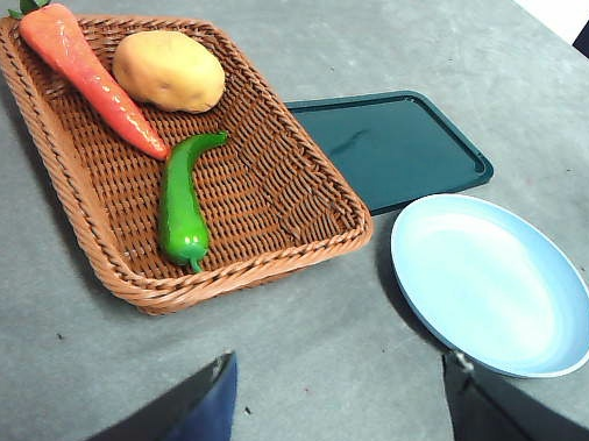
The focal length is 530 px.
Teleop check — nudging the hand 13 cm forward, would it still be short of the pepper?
Yep

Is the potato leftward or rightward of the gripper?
Going by the photo, left.

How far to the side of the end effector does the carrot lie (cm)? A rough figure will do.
It's 19 cm left.

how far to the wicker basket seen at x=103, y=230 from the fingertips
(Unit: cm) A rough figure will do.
approx 23 cm

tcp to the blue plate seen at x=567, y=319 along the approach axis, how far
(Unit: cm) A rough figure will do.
Roughly 33 cm.

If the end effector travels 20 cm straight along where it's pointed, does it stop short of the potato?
Yep

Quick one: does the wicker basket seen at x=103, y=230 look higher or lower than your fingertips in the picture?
In the picture, the wicker basket seen at x=103, y=230 appears higher than the fingertips.

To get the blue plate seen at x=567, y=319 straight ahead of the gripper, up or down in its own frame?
You'd move down.

